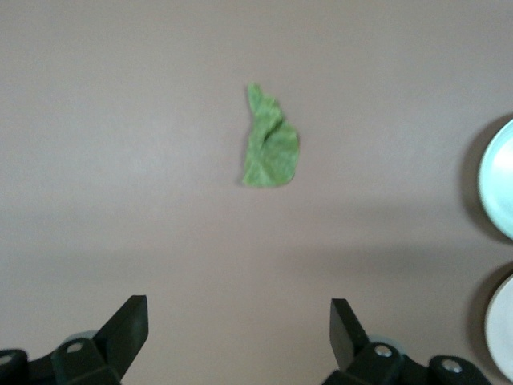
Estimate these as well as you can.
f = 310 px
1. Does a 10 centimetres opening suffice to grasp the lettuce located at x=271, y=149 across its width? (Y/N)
Y
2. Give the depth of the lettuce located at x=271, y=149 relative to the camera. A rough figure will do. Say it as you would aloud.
Forty-five centimetres
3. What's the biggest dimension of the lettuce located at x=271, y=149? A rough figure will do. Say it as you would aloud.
Thirteen centimetres
